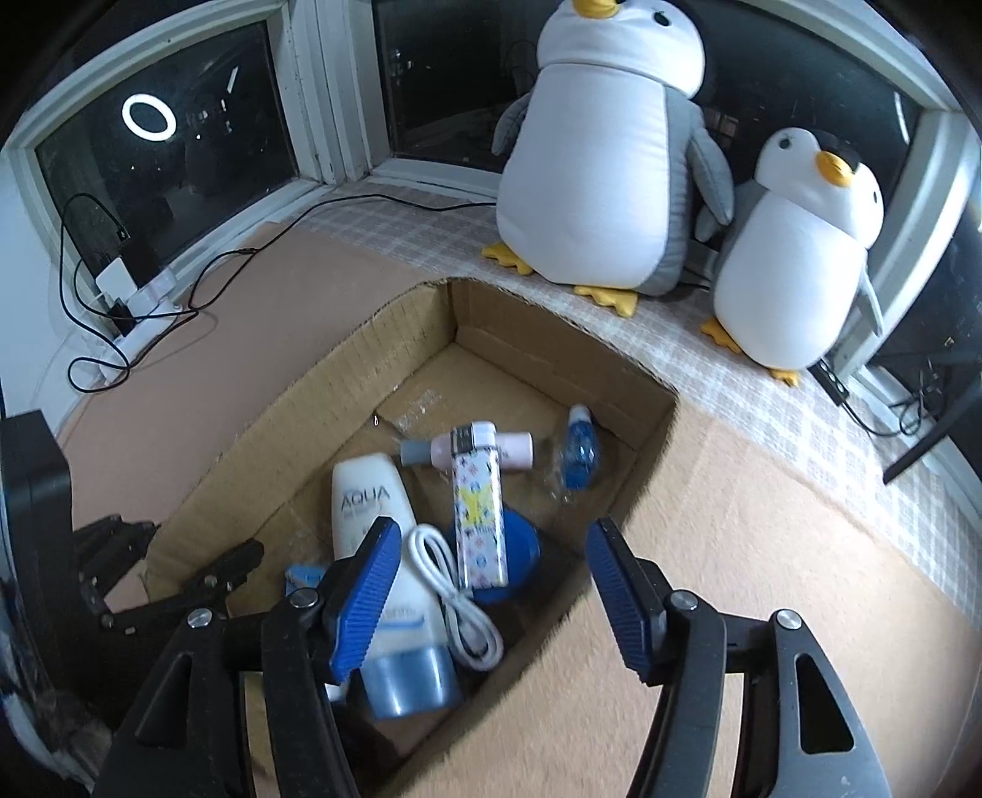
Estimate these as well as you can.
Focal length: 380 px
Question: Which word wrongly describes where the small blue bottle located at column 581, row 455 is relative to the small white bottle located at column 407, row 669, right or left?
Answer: left

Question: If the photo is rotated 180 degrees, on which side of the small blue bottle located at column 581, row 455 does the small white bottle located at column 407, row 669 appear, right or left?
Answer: right

